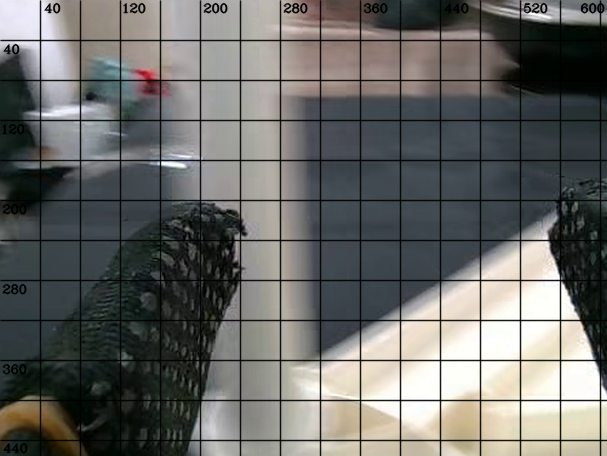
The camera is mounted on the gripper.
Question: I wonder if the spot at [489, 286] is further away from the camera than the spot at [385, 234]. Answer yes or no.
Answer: No.

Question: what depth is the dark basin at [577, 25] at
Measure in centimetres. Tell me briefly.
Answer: The camera is 77.4 cm from the dark basin at [577, 25].

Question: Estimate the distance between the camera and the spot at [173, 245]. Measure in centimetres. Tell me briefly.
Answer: 8.1 cm from the camera.

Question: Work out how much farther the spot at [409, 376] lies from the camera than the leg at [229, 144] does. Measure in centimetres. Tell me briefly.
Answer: Approximately 9.8 cm.

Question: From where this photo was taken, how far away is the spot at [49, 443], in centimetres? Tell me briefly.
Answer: 6.0 cm from the camera.

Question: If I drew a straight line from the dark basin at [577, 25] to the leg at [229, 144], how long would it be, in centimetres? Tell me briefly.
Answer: It's about 79.6 cm.

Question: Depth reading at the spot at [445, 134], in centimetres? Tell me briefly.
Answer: Depth: 57.9 cm.

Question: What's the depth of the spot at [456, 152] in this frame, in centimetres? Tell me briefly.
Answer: Depth: 53.0 cm.

